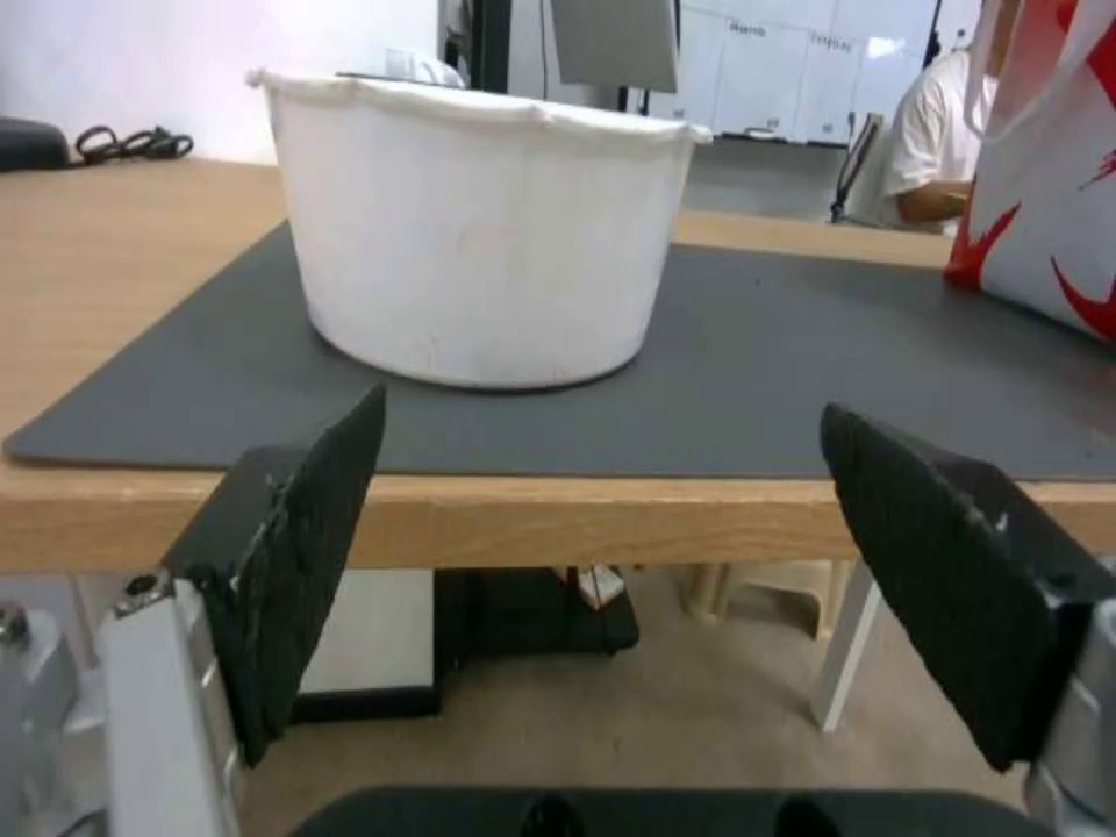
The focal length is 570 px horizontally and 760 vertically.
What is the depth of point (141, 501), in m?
0.203
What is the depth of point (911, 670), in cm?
131.4
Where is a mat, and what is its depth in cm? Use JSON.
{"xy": [744, 360], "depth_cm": 35.6}
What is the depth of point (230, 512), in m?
0.087
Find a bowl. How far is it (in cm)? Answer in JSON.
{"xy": [478, 227], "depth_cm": 23.4}
